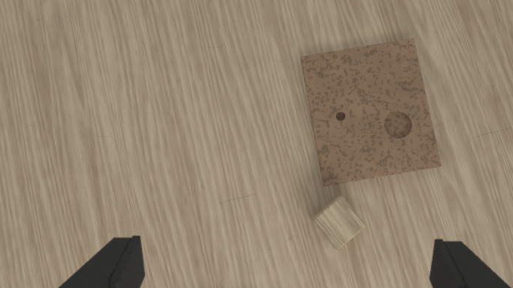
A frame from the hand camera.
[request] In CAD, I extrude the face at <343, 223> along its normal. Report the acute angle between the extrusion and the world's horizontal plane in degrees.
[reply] About 90 deg.
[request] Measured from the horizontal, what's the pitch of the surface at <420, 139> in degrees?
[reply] About 0 deg.
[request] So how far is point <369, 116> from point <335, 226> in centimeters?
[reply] About 12cm.
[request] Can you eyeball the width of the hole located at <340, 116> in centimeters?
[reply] About 1cm.
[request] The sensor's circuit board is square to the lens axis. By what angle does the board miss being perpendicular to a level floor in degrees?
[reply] About 81 deg.
